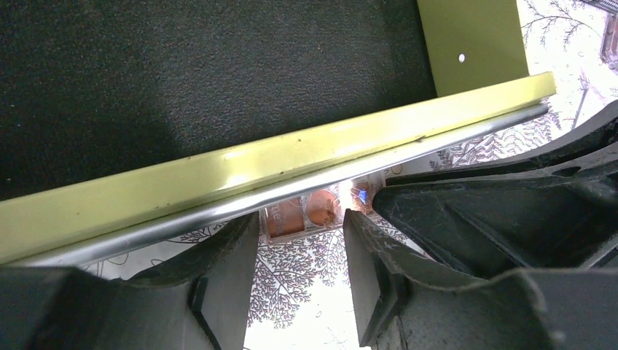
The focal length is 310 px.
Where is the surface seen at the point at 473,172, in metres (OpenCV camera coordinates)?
(0.081, -0.003, 0.155)

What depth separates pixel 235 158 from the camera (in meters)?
0.079

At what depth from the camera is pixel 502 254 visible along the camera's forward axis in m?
0.132

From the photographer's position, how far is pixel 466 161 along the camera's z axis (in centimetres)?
21.2

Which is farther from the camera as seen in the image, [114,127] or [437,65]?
[437,65]

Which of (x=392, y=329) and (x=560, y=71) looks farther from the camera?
(x=560, y=71)

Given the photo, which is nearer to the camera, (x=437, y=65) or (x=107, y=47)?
(x=107, y=47)

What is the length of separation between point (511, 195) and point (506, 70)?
6.1 centimetres

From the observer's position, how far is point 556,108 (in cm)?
25.7

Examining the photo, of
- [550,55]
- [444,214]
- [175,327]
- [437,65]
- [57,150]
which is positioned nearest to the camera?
[175,327]

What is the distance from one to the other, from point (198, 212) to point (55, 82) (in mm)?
82

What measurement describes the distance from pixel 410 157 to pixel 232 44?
9.0 cm

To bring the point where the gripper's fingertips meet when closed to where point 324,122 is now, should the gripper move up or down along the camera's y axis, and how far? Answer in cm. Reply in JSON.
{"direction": "up", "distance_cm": 4.6}

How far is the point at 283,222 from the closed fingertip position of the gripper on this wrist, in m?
0.014

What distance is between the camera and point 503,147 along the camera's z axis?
22.8cm

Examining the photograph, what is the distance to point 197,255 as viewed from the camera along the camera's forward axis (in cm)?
8.6

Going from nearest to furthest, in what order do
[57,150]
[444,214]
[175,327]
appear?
1. [175,327]
2. [57,150]
3. [444,214]

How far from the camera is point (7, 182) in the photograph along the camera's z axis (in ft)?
0.344

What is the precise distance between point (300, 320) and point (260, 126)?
0.324 ft

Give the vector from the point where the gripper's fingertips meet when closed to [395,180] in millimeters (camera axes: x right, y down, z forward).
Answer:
(49, -18, 24)

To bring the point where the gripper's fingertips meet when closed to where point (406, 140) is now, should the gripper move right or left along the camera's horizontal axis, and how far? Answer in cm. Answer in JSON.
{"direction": "right", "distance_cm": 3.4}

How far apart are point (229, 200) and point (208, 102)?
6.5 cm

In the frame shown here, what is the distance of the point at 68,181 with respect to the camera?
112 mm

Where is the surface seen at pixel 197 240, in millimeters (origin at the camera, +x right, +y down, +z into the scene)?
(-51, 28, 142)

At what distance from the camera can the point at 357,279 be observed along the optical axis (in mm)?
110

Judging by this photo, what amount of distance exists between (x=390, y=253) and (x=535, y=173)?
0.078 meters

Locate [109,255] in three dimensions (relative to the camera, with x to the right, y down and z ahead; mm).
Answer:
(-48, 19, 75)
